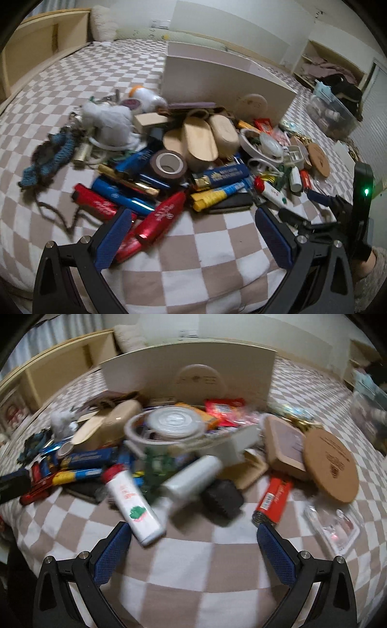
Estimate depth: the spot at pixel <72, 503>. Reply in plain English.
From where the picture was taken, the spot at pixel <72, 503> is about 0.128 m away.

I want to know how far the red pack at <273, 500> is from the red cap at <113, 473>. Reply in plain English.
Measured in 3D, the distance from the red pack at <273, 500> to the red cap at <113, 473> is 0.146 m.

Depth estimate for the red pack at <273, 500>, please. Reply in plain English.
The estimated depth of the red pack at <273, 500> from the camera is 0.114 m.

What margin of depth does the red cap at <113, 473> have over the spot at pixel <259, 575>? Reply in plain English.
Subtracting the depth of the spot at pixel <259, 575> from that of the red cap at <113, 473> gives 0.041 m.

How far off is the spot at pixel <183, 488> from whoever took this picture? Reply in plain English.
In this image, the depth of the spot at pixel <183, 488> is roughly 0.097 m.

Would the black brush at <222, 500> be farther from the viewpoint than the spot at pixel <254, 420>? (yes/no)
no

